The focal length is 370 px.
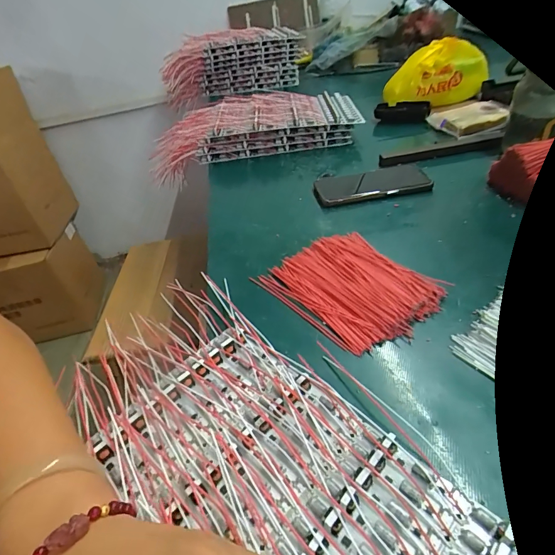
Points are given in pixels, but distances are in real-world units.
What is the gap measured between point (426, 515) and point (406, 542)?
0.067 feet

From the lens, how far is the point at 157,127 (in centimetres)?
122.9

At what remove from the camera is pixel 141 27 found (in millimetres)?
1177

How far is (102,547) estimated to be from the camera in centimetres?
16.9

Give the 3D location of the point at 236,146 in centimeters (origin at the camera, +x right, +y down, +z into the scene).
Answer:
(-7.8, -24.8, 70.1)

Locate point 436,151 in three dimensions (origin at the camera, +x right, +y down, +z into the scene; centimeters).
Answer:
(25.5, -20.2, 59.4)

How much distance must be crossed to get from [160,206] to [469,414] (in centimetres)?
140.5

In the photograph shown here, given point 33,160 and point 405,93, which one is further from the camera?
point 33,160

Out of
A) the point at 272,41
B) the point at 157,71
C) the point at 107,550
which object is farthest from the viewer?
the point at 157,71

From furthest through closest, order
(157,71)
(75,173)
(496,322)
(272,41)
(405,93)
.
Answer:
1. (75,173)
2. (157,71)
3. (272,41)
4. (405,93)
5. (496,322)

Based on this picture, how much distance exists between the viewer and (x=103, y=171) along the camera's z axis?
4.570 feet

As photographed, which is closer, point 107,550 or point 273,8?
point 107,550

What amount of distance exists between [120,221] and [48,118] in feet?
1.40

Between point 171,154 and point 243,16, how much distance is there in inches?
27.22

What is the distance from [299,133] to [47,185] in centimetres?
101.6

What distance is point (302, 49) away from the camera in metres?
1.03

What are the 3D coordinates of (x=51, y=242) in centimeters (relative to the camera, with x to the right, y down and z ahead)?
(-76.1, -12.0, 124.7)

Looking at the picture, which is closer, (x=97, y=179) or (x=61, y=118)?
(x=61, y=118)

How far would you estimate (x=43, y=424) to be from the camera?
0.807ft

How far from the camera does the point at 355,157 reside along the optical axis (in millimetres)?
635

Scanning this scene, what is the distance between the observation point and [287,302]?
378mm

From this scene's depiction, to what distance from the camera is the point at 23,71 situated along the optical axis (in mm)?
1189

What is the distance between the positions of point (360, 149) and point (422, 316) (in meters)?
0.38
